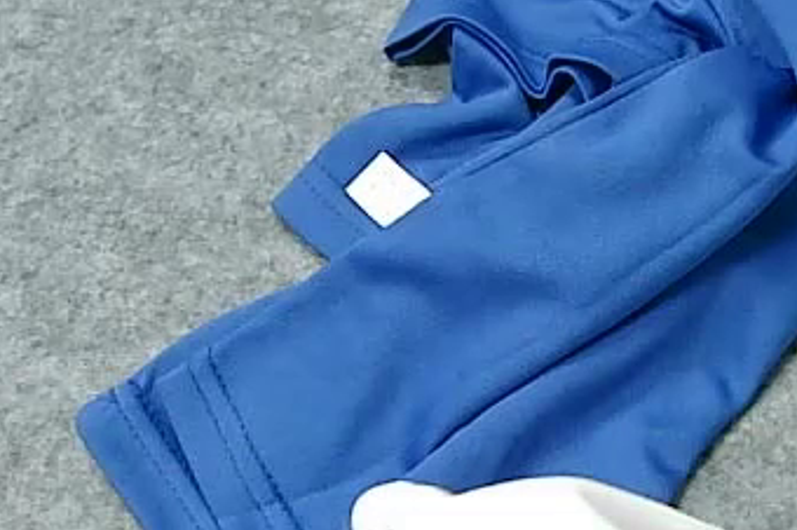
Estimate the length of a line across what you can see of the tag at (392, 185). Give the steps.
Physical size ≈ 1.7 cm
Endpoints: (365, 213), (407, 171)
Apparent size = √((407 - 365)² + (213 - 171)²) = 59 px
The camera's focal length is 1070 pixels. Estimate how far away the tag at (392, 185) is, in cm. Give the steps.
Depth = focal length · physical size / apparent size = 1070 · 1.7 / 59 = 30.8 cm
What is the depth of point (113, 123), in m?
0.349
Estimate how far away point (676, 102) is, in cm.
26.7
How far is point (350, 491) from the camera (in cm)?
26.4
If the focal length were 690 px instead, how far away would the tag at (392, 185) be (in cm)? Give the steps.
Depth = focal length · physical size / apparent size = 690 · 1.7 / 59 = 19.9 cm
